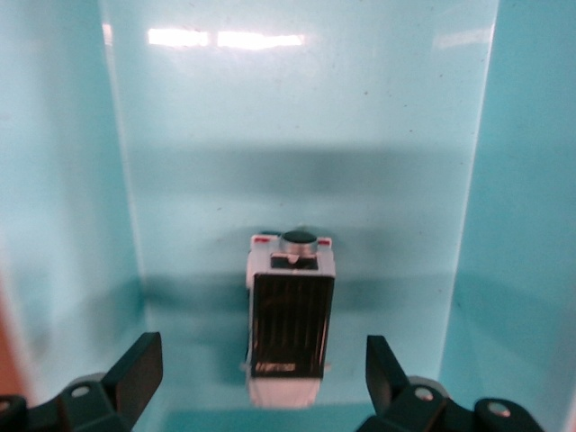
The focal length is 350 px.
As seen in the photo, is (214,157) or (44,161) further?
(214,157)

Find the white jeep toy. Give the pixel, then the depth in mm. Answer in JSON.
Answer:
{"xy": [290, 315], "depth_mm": 188}

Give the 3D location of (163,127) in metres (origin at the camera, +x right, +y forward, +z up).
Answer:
(-0.075, 0.206, 0.054)

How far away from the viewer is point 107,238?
0.196 metres

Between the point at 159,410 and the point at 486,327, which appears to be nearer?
the point at 486,327

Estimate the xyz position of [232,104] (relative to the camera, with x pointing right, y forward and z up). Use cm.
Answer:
(-3.4, 20.5, 6.6)

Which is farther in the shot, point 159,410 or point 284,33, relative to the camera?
point 159,410

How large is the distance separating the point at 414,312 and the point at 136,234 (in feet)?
0.666

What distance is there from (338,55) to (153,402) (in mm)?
273

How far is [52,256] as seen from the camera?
0.505 feet

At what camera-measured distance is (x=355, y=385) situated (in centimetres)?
27.2

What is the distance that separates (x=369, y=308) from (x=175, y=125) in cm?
18.0

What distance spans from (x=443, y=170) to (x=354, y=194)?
60 millimetres

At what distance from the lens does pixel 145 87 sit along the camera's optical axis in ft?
0.653

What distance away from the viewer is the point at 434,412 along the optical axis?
0.318 ft

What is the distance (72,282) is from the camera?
16.7 cm

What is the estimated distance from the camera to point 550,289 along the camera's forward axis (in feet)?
0.562

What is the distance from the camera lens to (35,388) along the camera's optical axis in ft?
0.473
